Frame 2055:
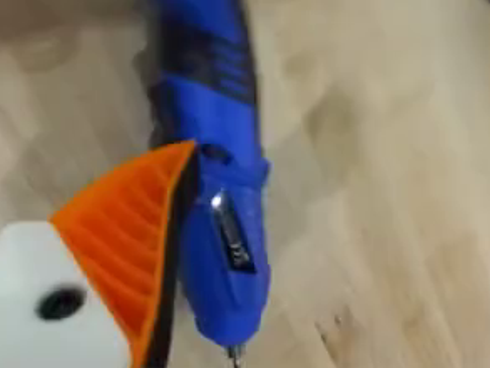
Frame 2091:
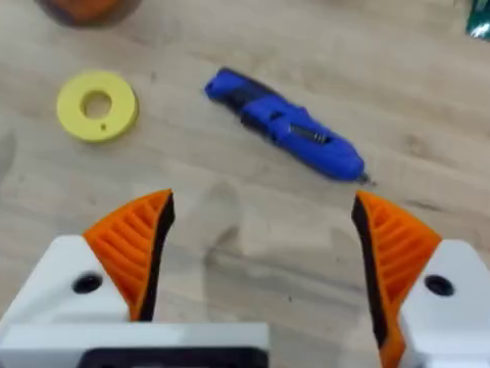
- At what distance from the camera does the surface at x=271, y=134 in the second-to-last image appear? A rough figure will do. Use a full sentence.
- The picture puts the surface at x=271, y=134 in the second-to-last image at a depth of 14 inches.
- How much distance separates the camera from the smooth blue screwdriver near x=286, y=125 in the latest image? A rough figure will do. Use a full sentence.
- The estimated depth of the smooth blue screwdriver near x=286, y=125 in the latest image from the camera is 17 inches.
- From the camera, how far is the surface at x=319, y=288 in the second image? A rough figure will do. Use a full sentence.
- The depth at the surface at x=319, y=288 in the second image is 17 inches.
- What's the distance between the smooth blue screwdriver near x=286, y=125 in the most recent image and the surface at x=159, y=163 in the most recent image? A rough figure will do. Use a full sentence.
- In the real scene, the smooth blue screwdriver near x=286, y=125 in the most recent image and the surface at x=159, y=163 in the most recent image are separated by 6 inches, point to point.
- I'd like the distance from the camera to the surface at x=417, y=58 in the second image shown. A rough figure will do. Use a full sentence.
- The range from the camera to the surface at x=417, y=58 in the second image shown is 19 inches.
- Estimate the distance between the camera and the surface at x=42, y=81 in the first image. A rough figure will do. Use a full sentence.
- The distance between the camera and the surface at x=42, y=81 in the first image comes out to 12 inches.
